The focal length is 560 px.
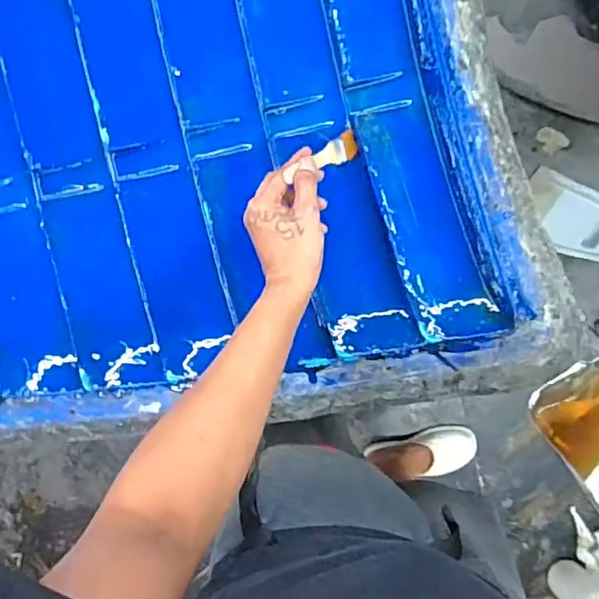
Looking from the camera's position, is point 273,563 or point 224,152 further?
point 224,152

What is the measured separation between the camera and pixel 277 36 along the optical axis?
62.5cm

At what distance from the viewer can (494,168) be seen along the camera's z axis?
614 millimetres

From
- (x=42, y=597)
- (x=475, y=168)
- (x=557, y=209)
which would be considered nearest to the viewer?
(x=42, y=597)

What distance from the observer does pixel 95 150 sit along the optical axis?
24.76 inches

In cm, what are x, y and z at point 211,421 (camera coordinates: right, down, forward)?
(-6.5, 8.9, 40.2)

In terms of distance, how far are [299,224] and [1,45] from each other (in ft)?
1.331

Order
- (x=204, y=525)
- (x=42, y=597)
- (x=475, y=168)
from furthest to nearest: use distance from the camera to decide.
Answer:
(x=475, y=168)
(x=204, y=525)
(x=42, y=597)

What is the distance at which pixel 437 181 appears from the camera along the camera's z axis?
2.039 ft

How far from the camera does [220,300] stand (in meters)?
0.621

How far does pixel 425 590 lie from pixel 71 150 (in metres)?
0.562

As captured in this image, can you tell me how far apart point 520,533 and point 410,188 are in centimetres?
113.3

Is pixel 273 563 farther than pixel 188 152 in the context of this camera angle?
No

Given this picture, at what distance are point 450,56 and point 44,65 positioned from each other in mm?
445

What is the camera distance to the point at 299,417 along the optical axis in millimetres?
634

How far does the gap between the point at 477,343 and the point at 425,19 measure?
1.134 ft

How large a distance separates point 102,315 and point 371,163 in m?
0.345

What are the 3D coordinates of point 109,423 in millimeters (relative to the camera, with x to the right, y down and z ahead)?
(-217, 140, 616)

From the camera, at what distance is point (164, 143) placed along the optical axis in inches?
24.85

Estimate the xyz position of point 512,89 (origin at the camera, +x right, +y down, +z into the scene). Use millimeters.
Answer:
(499, -499, 1378)

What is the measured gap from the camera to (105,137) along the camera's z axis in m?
0.626

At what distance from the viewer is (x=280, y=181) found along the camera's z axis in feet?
1.747

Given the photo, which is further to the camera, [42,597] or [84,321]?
[84,321]
